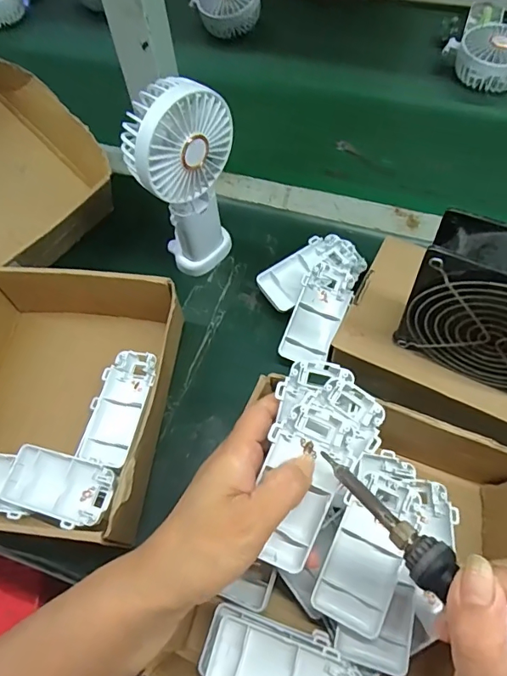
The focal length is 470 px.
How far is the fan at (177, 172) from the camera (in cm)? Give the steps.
Edge pixels: (184, 77), (181, 271)
Actual span ≈ 17.2 cm
Span in the image = √((184 - 181)² + (271 - 77)²) = 194 px
Depth = focal length · actual span / span in the image = 470 · 17.2 / 194 = 41.7 cm
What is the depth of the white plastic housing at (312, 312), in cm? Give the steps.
Edge pixels: (335, 266), (297, 362)
Actual span ≈ 9.5 cm
Span in the image = √((335 - 297)² + (362 - 266)²) = 103 px
Depth = focal length · actual span / span in the image = 470 · 9.5 / 103 = 43.3 cm
